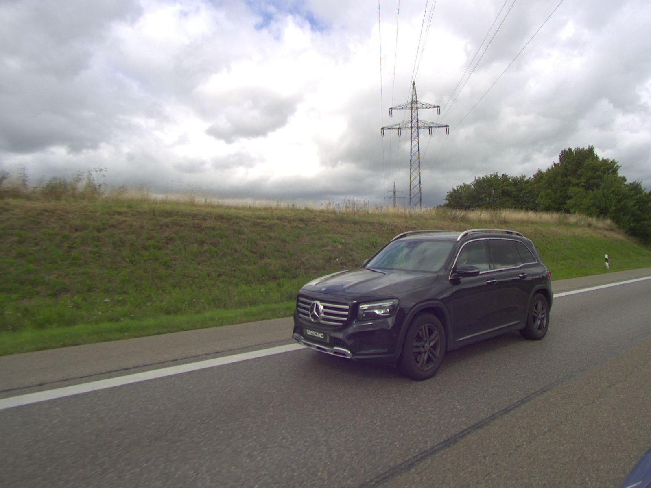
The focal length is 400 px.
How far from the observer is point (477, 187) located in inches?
2394

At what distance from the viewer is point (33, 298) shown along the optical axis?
8.35m

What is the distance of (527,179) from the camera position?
210 ft

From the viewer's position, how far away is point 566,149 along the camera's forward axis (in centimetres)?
5298

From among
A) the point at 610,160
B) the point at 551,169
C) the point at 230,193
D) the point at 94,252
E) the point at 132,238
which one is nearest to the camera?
the point at 94,252

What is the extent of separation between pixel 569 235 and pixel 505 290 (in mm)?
28374

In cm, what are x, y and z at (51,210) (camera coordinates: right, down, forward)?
(-681, -80, 1040)

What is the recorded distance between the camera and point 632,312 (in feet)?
26.9

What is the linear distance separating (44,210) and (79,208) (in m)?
0.74

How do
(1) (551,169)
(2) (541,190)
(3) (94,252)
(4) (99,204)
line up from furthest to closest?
(2) (541,190)
(1) (551,169)
(4) (99,204)
(3) (94,252)

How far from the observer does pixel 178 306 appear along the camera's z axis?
920cm

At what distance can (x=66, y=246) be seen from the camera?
970 cm

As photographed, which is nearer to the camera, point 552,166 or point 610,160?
point 610,160

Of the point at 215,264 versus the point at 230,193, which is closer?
the point at 215,264

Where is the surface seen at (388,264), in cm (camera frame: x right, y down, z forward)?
(98, 30, 626)

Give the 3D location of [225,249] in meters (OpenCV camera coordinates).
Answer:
(-2.91, 0.16, 11.96)

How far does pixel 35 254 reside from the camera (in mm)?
9134

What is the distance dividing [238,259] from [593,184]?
1994 inches

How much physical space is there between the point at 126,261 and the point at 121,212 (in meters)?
1.91

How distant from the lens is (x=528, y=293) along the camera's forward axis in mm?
5821

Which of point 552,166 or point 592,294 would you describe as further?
point 552,166

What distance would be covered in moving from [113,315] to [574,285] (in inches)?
540

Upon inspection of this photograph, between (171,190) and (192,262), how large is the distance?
381 cm
